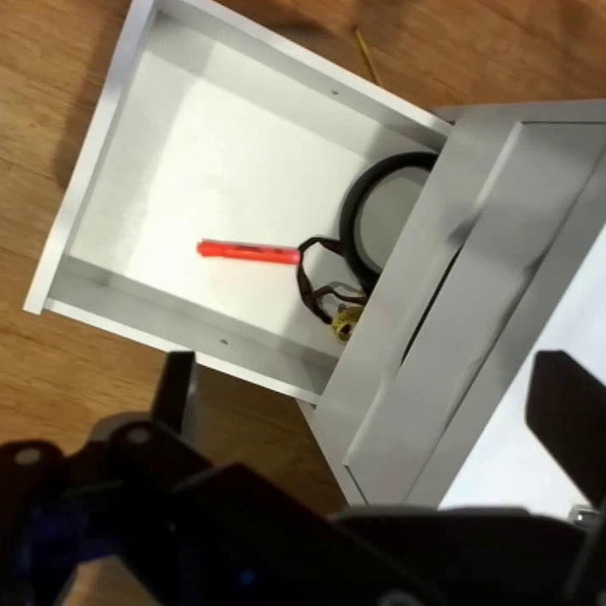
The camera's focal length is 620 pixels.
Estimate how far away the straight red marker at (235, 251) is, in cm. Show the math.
Actual span ≈ 12.2 cm
Endpoints: (197, 247), (299, 258)
Span in the image = √((299 − 197)² + (258 − 247)²) = 103 px
Depth = focal length × actual span ÷ span in the image = 620 × 12.2 ÷ 103 = 73.4 cm
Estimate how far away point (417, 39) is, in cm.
101.9
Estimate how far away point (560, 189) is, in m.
0.411
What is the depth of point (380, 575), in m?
0.073
